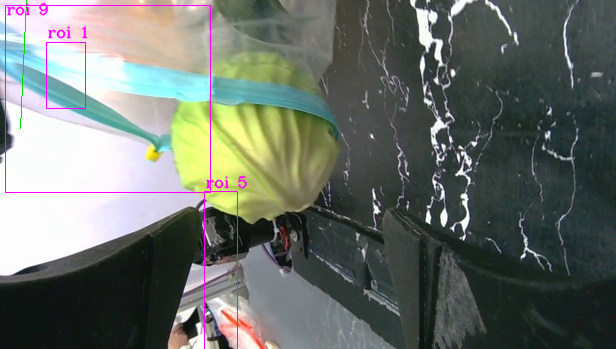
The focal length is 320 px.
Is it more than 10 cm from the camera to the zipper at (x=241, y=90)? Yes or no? yes
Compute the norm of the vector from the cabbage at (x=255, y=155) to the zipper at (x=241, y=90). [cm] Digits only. 3
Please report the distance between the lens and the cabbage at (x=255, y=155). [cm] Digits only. 15
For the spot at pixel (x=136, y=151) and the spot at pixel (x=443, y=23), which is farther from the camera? spot at pixel (x=136, y=151)
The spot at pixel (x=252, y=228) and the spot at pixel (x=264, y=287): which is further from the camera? spot at pixel (x=264, y=287)
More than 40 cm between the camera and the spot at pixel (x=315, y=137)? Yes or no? no
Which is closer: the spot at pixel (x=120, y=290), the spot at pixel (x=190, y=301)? spot at pixel (x=120, y=290)
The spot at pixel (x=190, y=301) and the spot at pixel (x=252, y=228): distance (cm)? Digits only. 41
